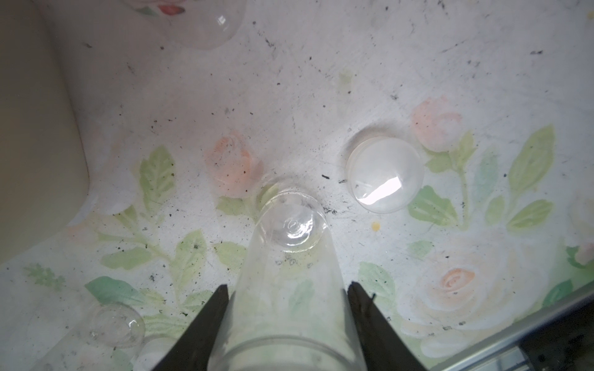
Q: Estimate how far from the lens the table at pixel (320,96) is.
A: 0.156 metres
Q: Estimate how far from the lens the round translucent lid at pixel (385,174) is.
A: 0.169 metres
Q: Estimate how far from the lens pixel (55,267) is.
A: 0.187 metres
